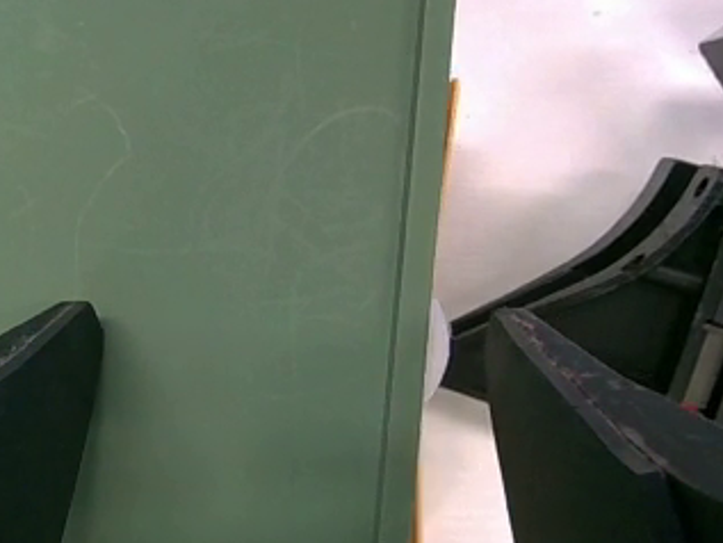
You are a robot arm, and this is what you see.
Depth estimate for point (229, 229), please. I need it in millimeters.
154

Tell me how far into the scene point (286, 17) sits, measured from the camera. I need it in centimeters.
15.6

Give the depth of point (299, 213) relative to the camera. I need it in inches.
6.1

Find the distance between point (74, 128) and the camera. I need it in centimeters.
15.4

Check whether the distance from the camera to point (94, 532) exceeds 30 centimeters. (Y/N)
N

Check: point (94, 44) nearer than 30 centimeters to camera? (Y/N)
Y

